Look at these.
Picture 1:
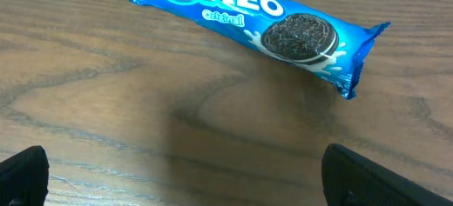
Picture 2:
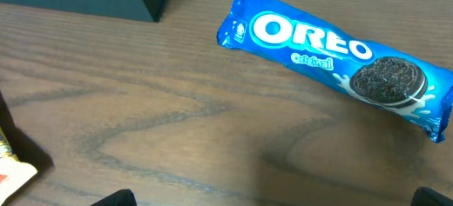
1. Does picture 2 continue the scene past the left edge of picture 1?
Yes
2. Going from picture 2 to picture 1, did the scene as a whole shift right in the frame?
No
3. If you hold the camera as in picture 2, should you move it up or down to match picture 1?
Down
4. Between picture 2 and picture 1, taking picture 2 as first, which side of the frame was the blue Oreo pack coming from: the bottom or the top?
The bottom
